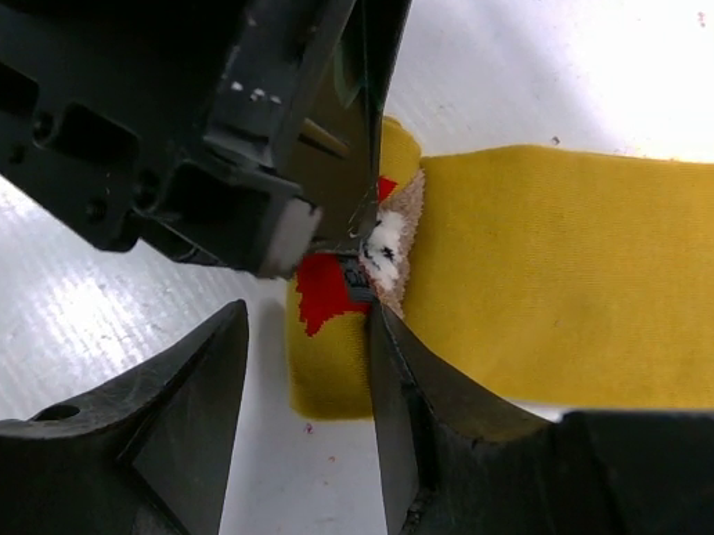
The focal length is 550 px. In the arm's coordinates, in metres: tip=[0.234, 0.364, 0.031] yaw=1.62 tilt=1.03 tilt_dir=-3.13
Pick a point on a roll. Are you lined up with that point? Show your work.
Roll: at (335, 338)
Spot straight below the gripper: (306, 317)
Gap right in the image ≈ 0.008 m
Gap up in the image ≈ -0.005 m
Image right, in the arm's axes = (cos(yaw), sin(yaw)) = (cos(1.62), sin(1.62)) = (-0.049, 0.999)
Image up, in the arm's axes = (-sin(yaw), cos(yaw)) = (-0.999, -0.049)
Move = gap right × image right + gap up × image up = 0.008 × (-0.049, 0.999) + (-0.005) × (-0.999, -0.049) = (0.005, 0.008) m
Goal = tip + move = (0.234, 0.364) + (0.005, 0.008) = (0.239, 0.372) m
Distance to move = √(0.005² + 0.008²) = 0.009 m
Lined up (within 0.02 m)? 0.009 < 0.02, so yes
